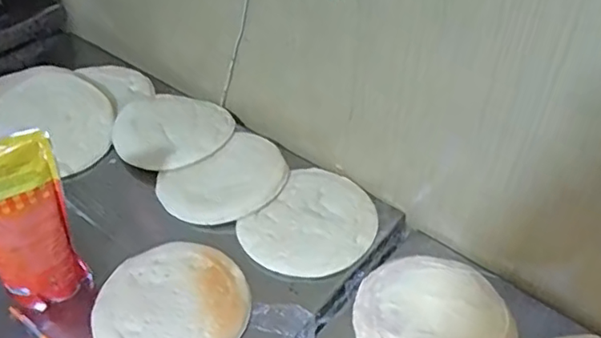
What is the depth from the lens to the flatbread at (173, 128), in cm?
100.6
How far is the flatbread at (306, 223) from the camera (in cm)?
86.9
